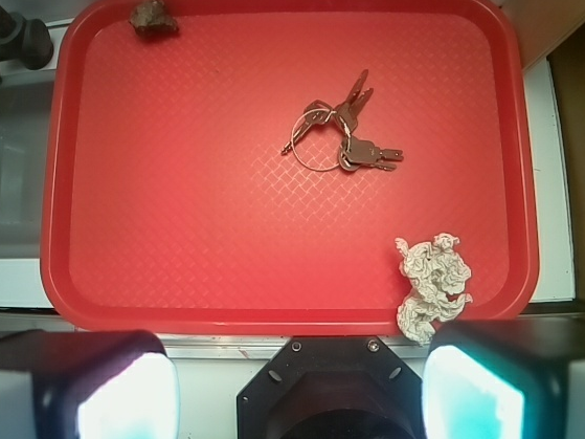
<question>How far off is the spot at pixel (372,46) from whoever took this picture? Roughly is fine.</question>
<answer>12 inches</answer>
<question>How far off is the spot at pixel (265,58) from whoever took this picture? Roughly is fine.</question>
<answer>12 inches</answer>
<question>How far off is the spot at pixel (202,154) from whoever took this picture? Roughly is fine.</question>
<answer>12 inches</answer>
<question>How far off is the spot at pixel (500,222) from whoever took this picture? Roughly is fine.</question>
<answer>12 inches</answer>
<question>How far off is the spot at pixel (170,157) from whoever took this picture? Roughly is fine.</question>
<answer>12 inches</answer>
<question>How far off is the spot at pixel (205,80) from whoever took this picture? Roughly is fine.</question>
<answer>12 inches</answer>
